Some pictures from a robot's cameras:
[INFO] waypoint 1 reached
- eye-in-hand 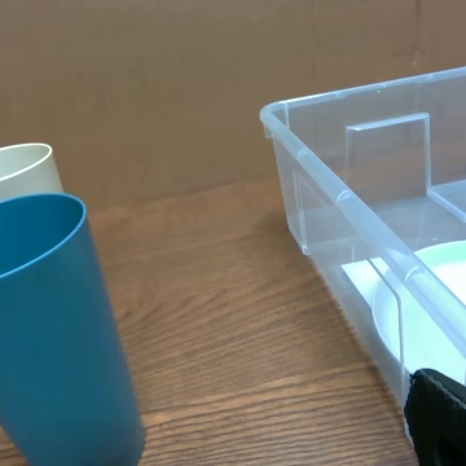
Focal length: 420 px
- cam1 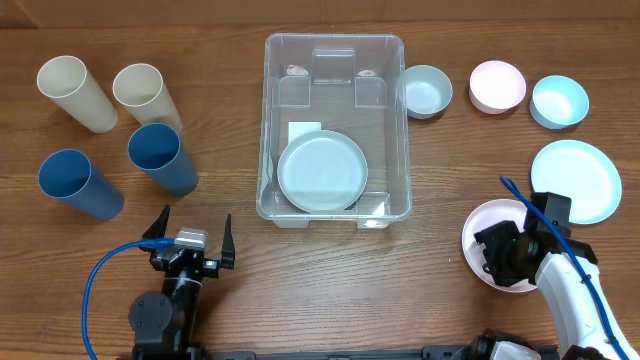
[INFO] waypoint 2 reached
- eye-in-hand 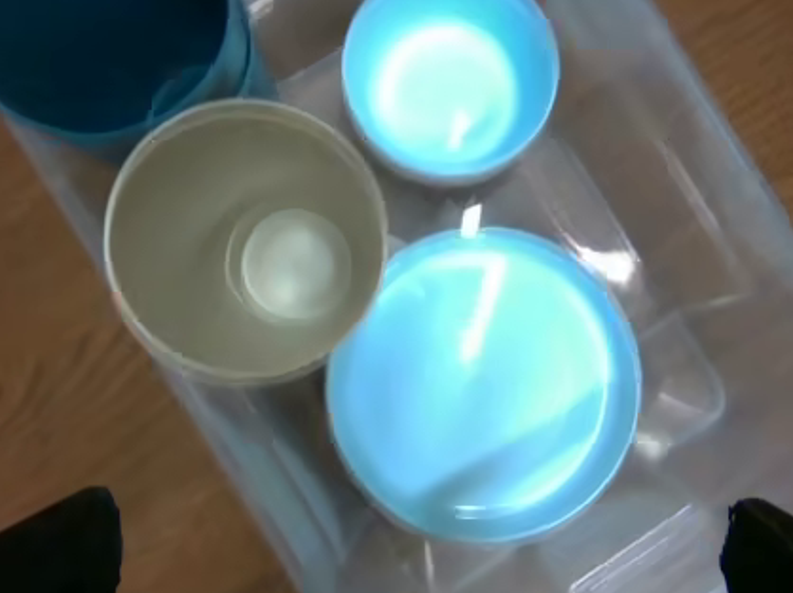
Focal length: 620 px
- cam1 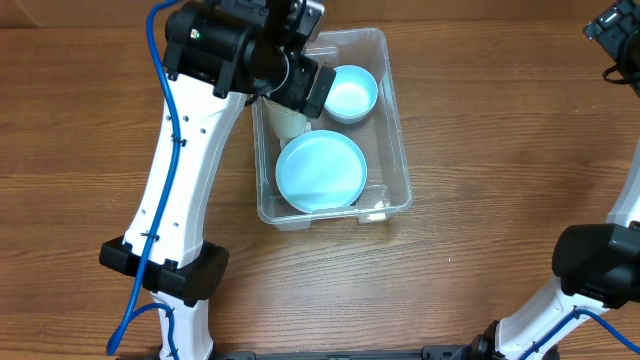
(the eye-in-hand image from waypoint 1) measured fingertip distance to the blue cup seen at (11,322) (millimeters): 111
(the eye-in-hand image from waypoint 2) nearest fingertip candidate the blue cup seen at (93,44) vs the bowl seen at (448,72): blue cup
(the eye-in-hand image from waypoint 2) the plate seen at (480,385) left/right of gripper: right
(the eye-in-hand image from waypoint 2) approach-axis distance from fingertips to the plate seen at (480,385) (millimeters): 256
